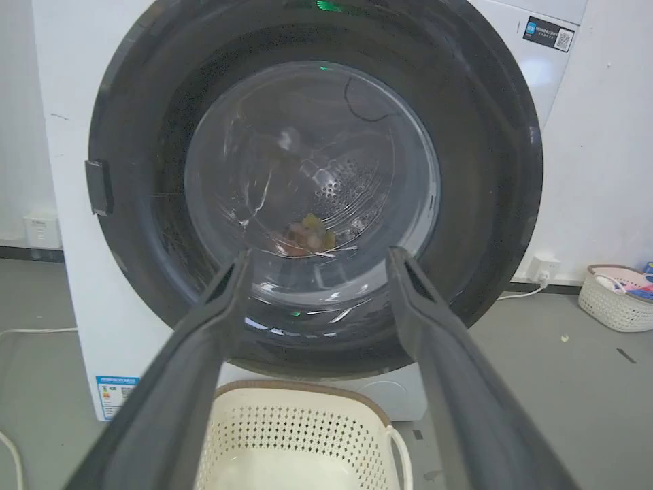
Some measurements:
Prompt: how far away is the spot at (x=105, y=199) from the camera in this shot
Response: 37.1cm.

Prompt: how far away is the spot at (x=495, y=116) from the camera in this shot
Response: 35.9cm.

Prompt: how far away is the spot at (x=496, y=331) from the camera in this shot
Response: 106.6cm.

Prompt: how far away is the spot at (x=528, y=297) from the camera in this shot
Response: 128.7cm.

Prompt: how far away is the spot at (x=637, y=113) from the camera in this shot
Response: 103.6cm.

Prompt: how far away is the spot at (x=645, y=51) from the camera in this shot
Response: 94.4cm.

